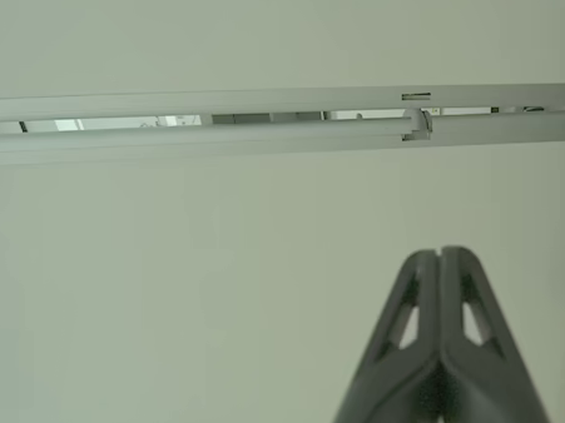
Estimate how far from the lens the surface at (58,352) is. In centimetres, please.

That's 106.2 centimetres.

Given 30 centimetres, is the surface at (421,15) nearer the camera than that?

no

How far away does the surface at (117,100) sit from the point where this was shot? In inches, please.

31.8 inches or so.

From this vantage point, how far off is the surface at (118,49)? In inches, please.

Approximately 30.5 inches.

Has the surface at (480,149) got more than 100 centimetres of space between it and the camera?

no

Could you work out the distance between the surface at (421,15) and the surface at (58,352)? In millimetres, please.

Close to 766 millimetres.

